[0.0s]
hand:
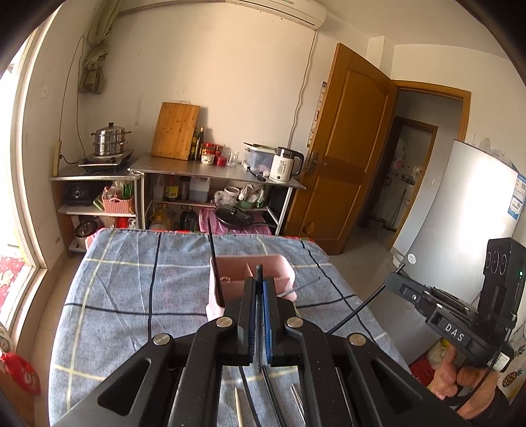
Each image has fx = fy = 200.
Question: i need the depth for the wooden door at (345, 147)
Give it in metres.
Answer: 1.46

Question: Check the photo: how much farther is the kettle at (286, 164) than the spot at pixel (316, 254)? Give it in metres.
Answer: 0.60

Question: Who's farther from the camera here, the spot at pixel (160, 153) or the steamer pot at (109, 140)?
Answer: spot at pixel (160, 153)

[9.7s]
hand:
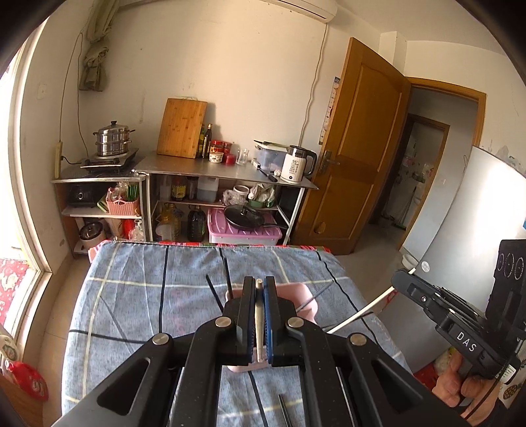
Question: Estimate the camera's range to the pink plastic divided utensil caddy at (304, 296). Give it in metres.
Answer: 0.35

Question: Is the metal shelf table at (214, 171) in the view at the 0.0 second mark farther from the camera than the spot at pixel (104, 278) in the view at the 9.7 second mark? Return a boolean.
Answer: True

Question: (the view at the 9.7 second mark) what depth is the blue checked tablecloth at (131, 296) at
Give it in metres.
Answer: 0.38

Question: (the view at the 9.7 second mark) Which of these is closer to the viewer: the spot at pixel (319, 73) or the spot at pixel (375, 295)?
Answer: spot at pixel (319, 73)

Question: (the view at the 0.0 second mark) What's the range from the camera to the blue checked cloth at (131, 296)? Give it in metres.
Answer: 0.36

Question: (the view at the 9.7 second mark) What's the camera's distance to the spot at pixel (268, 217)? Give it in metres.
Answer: 1.64

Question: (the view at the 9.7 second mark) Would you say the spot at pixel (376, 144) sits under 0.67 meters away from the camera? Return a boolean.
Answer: False

